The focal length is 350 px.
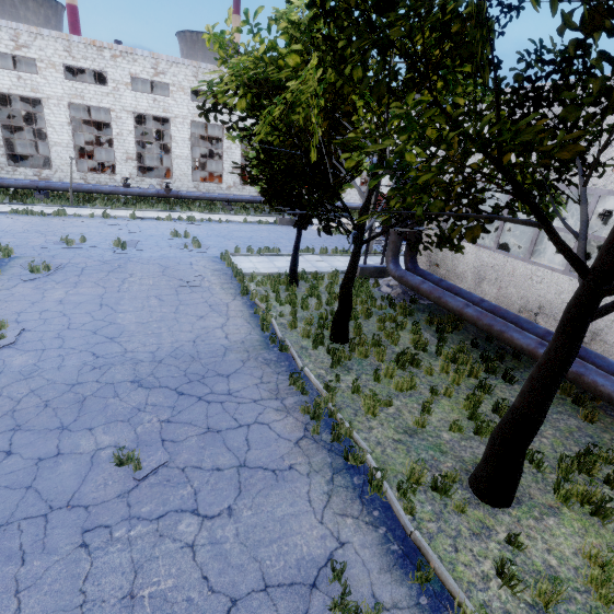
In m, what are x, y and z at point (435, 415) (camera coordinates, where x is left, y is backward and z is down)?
(-2.93, -7.96, 2.47)

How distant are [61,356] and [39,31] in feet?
96.7

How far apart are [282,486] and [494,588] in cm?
324

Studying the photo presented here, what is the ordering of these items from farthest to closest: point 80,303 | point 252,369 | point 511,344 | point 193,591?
point 80,303, point 511,344, point 252,369, point 193,591

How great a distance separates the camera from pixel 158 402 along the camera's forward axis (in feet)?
24.4

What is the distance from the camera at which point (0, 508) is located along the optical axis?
5.11 meters

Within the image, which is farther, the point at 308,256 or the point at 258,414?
the point at 308,256

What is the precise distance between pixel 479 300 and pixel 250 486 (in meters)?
9.67

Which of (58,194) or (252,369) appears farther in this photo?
(58,194)

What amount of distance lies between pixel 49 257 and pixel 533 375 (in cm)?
1736

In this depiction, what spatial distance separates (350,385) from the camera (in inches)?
341

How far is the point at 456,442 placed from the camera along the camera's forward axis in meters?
7.22

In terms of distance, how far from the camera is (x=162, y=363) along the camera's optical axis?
8707 millimetres

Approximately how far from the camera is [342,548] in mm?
5035

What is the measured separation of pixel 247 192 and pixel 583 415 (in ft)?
107

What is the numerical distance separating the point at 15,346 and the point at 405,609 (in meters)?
9.82

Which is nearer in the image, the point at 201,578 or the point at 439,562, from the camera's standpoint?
the point at 201,578

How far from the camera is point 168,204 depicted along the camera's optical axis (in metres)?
29.8

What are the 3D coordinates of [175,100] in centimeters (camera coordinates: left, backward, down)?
(1111, -2972, -1758)

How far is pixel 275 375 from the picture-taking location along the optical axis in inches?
344

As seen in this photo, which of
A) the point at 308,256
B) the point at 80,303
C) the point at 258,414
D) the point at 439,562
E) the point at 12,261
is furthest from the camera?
the point at 308,256

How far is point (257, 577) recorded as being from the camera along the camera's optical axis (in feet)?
15.1

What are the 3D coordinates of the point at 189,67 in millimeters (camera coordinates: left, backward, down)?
(9736, -29145, -20032)
